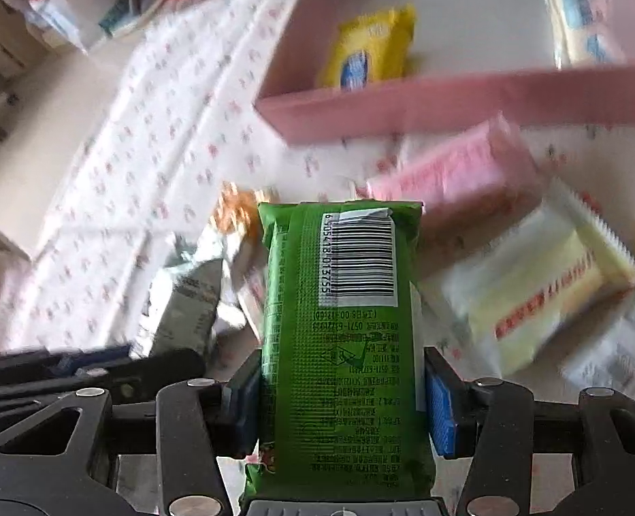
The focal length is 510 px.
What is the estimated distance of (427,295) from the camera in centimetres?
24.7

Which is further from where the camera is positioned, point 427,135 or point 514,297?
point 427,135

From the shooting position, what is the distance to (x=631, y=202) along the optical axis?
0.212m

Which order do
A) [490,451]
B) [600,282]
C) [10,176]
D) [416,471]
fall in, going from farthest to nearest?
[10,176], [600,282], [416,471], [490,451]

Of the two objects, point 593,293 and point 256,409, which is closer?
point 256,409

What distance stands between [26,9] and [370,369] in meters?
2.156

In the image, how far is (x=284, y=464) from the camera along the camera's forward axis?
10.8cm

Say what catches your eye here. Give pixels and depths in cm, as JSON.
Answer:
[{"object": "green packet", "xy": [342, 320], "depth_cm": 12.0}]

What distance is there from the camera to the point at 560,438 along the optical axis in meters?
0.080

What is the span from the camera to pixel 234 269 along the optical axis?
0.995 feet

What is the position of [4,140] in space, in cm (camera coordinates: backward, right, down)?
(-184.1, -134.7, -48.4)

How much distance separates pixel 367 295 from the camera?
0.402ft

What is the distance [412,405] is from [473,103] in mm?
194

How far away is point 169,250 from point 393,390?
28.2 cm

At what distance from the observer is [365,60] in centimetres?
30.6

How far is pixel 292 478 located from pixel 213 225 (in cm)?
24.1

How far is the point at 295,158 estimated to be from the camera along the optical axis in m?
0.335

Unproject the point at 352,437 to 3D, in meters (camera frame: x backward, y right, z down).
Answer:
(-0.108, 0.007, 0.040)
